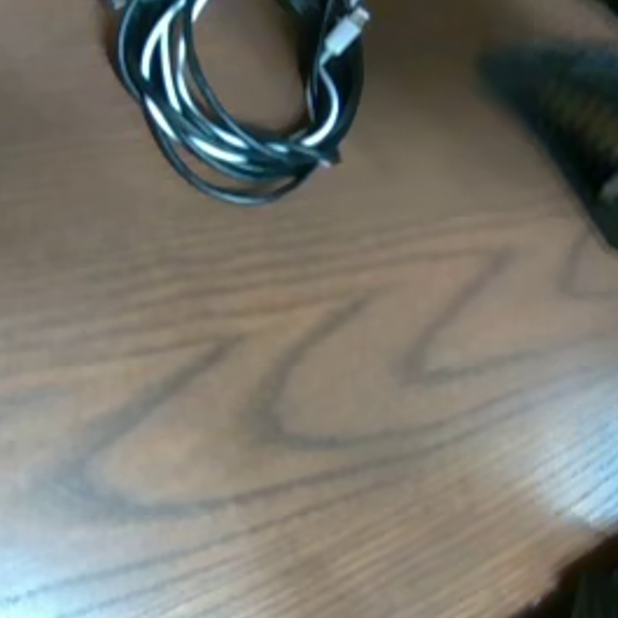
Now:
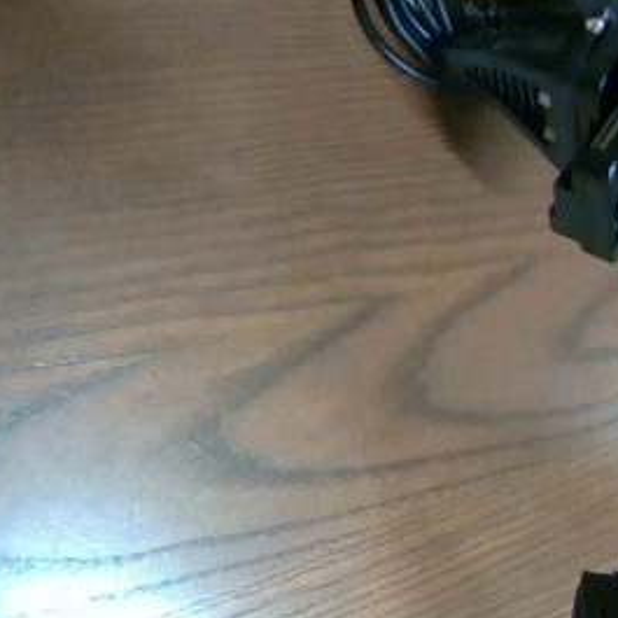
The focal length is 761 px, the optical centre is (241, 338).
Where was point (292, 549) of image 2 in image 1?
[167, 581]
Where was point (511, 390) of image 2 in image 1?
[364, 414]
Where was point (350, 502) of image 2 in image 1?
[220, 531]
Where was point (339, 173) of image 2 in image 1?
[179, 228]
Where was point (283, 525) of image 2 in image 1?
[155, 559]
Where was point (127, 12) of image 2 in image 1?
out of view
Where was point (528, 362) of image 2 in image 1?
[376, 387]
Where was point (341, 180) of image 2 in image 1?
[182, 235]
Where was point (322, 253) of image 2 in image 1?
[170, 300]
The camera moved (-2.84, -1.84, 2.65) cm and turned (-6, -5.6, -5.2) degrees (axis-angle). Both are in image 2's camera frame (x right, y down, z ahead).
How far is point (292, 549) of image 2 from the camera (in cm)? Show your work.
In image 1: (167, 581)
Lens distortion: small
Corrected for the turn = (167, 581) rotated by (6, 5.6, 5.2) degrees = (225, 491)
Parallax in x = 225 − 292 = -67 px
Pixels from centre = 225 − 241 = -16 px
Depth = (focal length × move right − pixels from centre × move ahead) ÷ parallax = (761 × (-2.84) − (-16) × 2.65) ÷ (-67) = (-2161.24 − (-42.4)) ÷ (-67) = -2118.84 ÷ (-67) = 31.6 cm
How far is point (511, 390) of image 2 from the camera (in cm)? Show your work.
In image 1: (364, 414)
Lens distortion: small
Corrected for the turn = (364, 414) rotated by (6, 5.6, 5.2) degrees = (437, 349)
Parallax in x = 437 − 511 = -74 px
Pixels from centre = 437 − 241 = 196 px
Depth = (focal length × move right − pixels from centre × move ahead) ÷ parallax = (761 × (-2.84) − 196 × 2.65) ÷ (-74) = (-2161.24 − 519.4) ÷ (-74) = -2680.64 ÷ (-74) = 36.2 cm
